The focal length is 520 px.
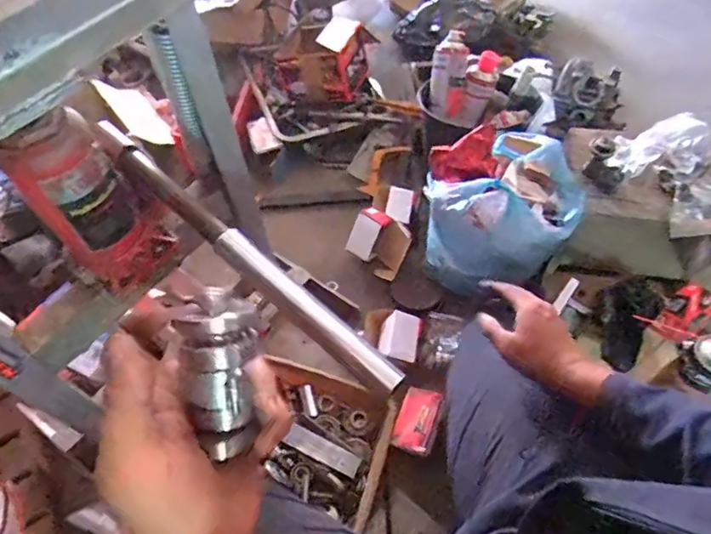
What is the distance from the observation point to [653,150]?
90.8 cm

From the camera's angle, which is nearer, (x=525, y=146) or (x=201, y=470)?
(x=201, y=470)

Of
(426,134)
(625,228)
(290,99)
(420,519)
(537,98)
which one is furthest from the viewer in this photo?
(290,99)

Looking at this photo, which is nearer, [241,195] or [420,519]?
[420,519]

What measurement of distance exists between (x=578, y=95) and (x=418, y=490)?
0.817 metres

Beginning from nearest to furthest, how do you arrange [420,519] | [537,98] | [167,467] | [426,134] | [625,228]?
1. [167,467]
2. [420,519]
3. [625,228]
4. [537,98]
5. [426,134]

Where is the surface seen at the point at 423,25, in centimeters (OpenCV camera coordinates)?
(18.5, -66.3, 143.5)

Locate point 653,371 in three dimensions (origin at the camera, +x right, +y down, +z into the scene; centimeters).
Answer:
(56.6, 19.8, 99.4)

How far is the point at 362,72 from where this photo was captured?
1.226 metres

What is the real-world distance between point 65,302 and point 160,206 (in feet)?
0.449

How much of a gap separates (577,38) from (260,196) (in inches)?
41.42

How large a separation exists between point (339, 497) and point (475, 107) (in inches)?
31.33

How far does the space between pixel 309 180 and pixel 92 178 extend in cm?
78.7

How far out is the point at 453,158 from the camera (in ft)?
2.767

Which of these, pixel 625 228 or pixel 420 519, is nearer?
pixel 420 519

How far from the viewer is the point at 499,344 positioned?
61.7 cm

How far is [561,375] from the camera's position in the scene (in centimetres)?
57.4

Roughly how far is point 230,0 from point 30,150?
115.0cm

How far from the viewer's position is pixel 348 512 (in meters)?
0.815

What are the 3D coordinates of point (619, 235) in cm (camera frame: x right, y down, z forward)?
(46.7, -5.6, 92.6)

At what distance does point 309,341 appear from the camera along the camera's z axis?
1001 millimetres

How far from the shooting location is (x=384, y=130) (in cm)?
124.0

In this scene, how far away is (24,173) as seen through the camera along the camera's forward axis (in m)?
0.412
